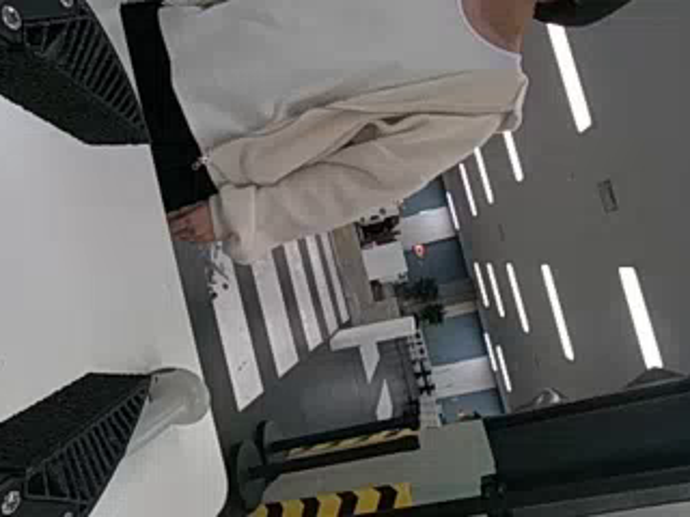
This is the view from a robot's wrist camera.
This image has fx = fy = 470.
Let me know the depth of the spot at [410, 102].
76.1 cm.
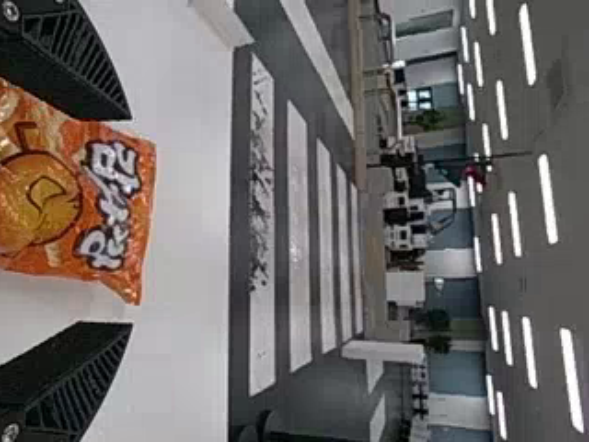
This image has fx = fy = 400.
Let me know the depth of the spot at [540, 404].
694.9 cm.
